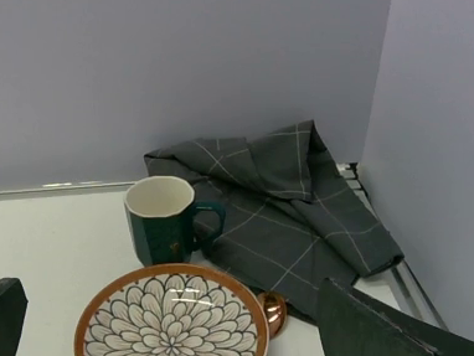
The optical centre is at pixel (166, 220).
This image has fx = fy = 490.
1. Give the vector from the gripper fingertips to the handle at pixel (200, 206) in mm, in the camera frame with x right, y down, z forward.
[39, -37, 427]
